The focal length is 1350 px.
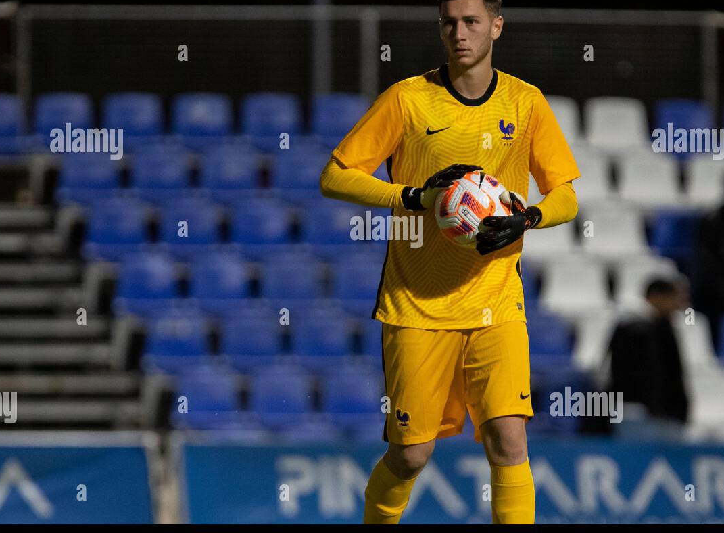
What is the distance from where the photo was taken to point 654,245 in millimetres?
10444

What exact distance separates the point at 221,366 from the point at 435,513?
219cm

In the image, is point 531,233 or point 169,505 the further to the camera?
point 531,233

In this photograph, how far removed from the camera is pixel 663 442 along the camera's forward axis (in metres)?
7.99

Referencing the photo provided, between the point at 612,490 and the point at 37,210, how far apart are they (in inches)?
205

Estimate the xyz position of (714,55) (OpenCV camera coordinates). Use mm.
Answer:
(2846, -1704, 10857)

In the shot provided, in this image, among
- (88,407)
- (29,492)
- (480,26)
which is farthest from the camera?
(88,407)

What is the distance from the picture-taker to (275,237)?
10239mm

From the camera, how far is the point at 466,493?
790cm

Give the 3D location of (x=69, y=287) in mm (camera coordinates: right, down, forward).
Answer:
(-2224, 157, 10348)

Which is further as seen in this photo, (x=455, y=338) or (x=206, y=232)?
(x=206, y=232)

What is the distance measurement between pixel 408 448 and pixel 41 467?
350 cm

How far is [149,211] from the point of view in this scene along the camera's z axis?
34.4ft

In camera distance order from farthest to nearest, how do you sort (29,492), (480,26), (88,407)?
(88,407), (29,492), (480,26)

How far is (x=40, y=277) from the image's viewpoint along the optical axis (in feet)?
34.1

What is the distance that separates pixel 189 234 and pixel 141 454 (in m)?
2.75

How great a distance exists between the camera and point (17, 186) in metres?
10.9

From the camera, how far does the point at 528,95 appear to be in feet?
17.0

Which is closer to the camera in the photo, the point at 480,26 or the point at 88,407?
the point at 480,26

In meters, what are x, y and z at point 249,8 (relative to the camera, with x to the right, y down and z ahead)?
(-0.89, -2.04, 10.72)

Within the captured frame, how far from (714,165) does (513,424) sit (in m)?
6.66

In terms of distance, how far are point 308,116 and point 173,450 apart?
4238 mm

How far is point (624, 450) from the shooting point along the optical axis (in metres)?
7.94
